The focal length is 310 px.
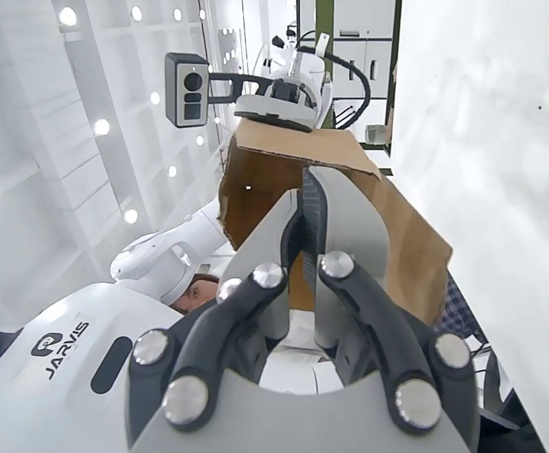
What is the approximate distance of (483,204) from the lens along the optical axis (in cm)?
32.0

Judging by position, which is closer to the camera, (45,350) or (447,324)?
(45,350)

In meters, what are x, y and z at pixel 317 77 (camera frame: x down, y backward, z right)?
(-0.181, -0.354, 0.051)

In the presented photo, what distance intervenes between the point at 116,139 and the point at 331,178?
551.0cm

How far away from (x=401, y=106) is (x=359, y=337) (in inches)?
24.32

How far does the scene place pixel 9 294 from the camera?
12.955 feet

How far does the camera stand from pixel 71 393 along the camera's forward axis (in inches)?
14.30

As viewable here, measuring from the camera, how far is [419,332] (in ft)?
0.247

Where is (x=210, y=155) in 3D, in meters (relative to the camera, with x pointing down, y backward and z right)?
(-1.669, -7.392, -1.509)

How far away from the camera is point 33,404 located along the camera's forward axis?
0.351 metres

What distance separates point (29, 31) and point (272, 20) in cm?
423.4

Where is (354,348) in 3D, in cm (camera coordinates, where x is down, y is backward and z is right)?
(3.2, -8.3, 2.1)

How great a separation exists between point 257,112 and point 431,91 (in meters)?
0.359

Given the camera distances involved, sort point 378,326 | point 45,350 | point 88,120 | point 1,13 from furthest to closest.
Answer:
point 88,120 → point 1,13 → point 45,350 → point 378,326

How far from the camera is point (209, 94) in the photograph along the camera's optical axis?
32.3cm

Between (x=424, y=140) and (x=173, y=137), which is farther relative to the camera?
(x=173, y=137)

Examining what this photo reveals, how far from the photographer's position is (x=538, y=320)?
0.246m

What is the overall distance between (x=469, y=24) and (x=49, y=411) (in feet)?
2.050

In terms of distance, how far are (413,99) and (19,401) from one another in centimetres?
67.6

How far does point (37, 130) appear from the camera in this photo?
4.053 meters

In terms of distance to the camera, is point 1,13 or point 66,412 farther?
point 1,13

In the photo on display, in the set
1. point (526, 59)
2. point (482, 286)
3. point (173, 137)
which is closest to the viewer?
point (526, 59)

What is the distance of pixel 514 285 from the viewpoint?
10.94 inches
